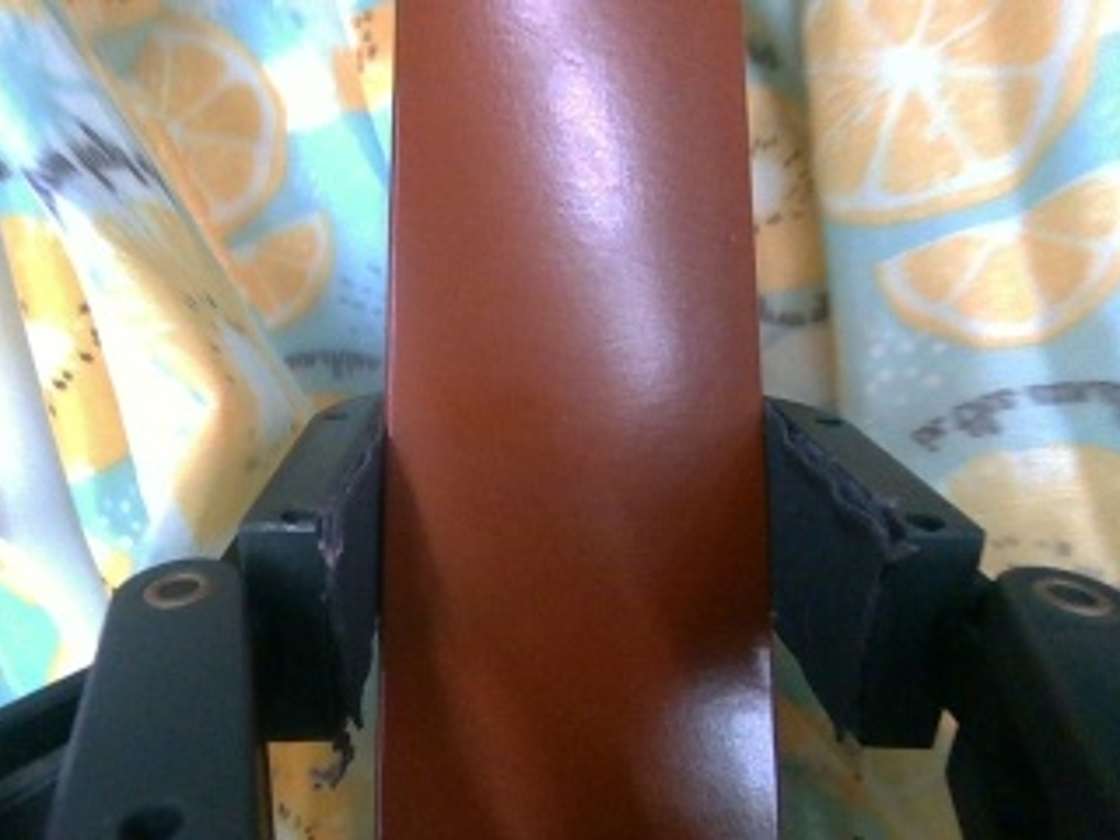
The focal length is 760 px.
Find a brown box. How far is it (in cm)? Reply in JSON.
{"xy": [572, 351], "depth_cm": 9.2}
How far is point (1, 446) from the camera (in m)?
0.128
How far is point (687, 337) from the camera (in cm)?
9.3
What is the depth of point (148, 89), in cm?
15.2
